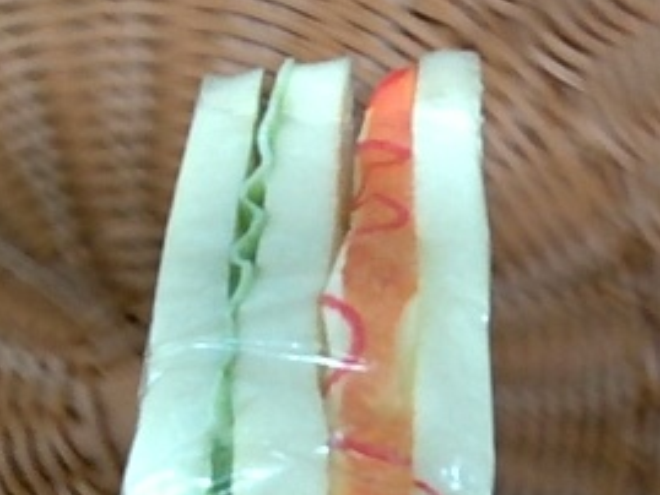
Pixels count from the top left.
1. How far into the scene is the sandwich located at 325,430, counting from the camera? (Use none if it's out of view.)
12.1 centimetres.
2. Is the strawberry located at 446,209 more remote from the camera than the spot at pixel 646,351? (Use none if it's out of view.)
none
